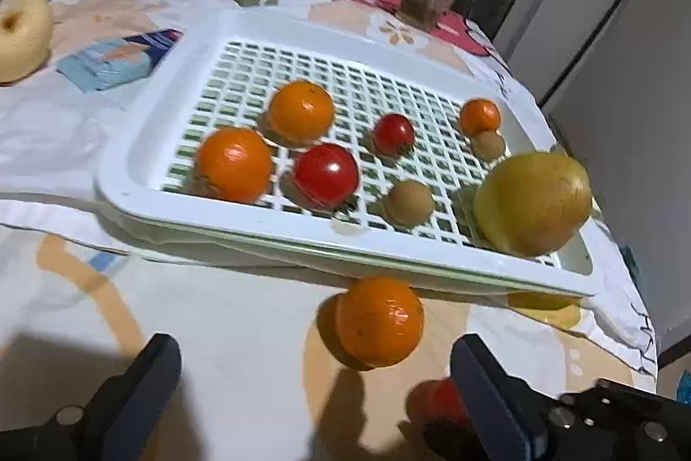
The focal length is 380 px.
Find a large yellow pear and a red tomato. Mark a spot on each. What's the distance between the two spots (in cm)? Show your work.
Large yellow pear: at (532, 201), depth ≈ 18.3 cm
Red tomato: at (325, 173), depth ≈ 18.2 cm
Difference across the image ≈ 11.6 cm
Depth difference = 18.3 - 18.2 = 0.1 cm
Total distance = √(difference across the image² + depth difference²) = √(11.6² + 0.1²) = 11.6 cm
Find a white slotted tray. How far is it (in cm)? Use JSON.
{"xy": [220, 77], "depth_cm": 26.4}
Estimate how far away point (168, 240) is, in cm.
16.7
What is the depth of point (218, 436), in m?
0.13
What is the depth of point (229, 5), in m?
0.36
